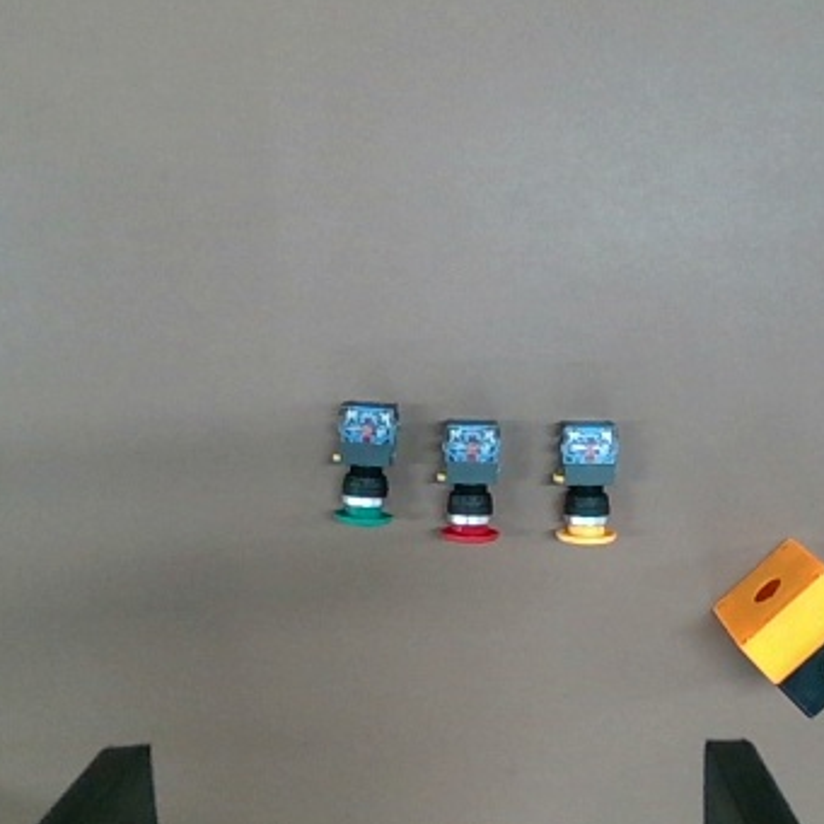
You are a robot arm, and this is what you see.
Where in the image do you see a yellow button, and how far from the camera (in centimeters)? If something is missing from the image, reply N/A.
(583, 484), 59.8 centimetres
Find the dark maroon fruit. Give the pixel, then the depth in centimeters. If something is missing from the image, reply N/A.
N/A
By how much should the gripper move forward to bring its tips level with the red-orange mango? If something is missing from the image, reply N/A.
N/A
At which pixel can you see a red-capped button, and how far away, in centimeters? If something is missing from the image, reply N/A.
(467, 484), 60.3 centimetres
